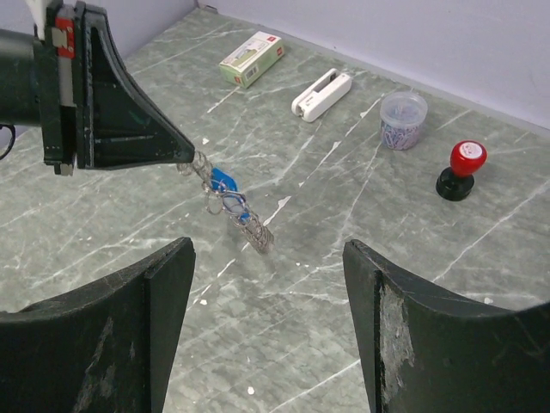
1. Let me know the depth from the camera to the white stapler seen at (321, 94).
Roughly 51.8 cm from the viewpoint.
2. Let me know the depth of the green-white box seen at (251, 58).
Roughly 57.7 cm from the viewpoint.
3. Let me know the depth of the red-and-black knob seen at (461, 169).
Roughly 37.9 cm from the viewpoint.
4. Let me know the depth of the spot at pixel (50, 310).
Roughly 7.1 cm from the viewpoint.
